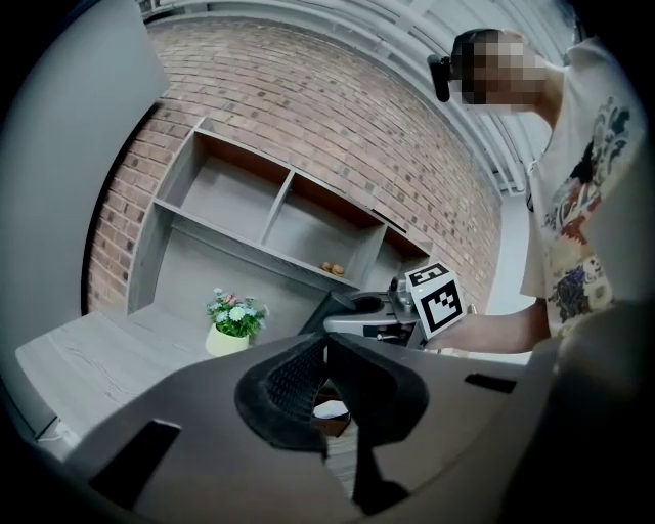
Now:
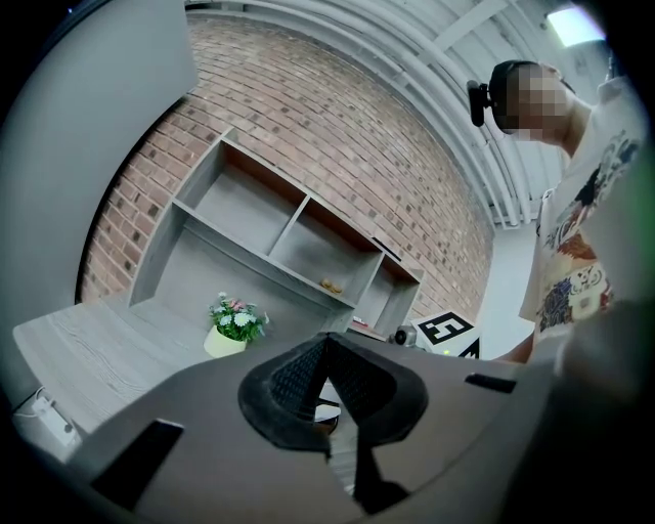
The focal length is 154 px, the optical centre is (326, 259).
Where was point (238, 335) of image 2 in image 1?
[238, 330]
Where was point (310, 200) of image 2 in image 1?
[296, 176]
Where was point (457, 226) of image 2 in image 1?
[463, 194]
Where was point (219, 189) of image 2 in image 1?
[202, 183]
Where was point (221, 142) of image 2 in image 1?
[195, 134]
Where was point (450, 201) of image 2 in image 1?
[452, 168]
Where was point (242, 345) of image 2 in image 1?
[243, 341]
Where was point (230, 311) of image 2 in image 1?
[227, 307]
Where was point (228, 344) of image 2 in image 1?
[229, 341]
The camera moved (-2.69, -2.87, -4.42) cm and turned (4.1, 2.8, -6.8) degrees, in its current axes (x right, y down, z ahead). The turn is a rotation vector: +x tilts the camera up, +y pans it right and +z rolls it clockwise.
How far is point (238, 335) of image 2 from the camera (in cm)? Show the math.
Match in image 1: (238, 330)
Lens distortion: too large to triangulate
Depth: about 39.0 cm
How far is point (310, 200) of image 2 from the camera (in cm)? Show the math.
Match in image 1: (296, 176)
Lens distortion: too large to triangulate
Depth: about 43.0 cm
